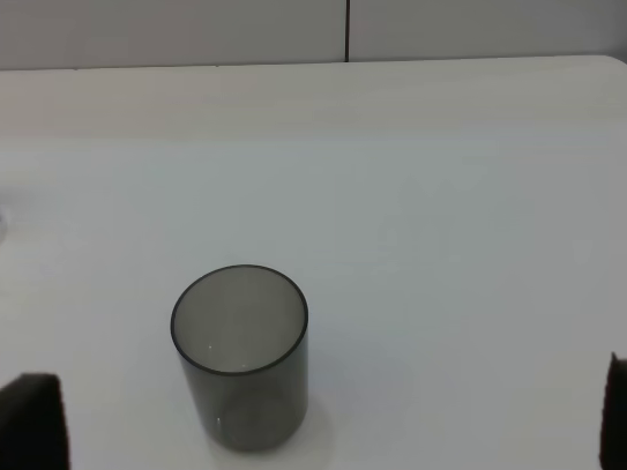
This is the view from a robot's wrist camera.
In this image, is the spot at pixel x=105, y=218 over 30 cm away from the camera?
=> Yes
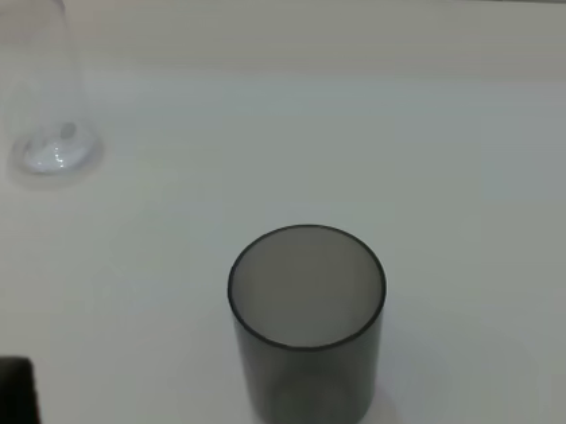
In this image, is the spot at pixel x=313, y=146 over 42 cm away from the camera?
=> Yes
